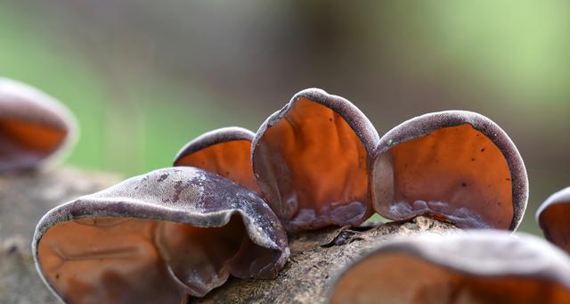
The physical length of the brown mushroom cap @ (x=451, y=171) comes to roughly 3.4 centimeters.
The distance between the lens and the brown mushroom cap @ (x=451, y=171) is 22.4 centimeters.
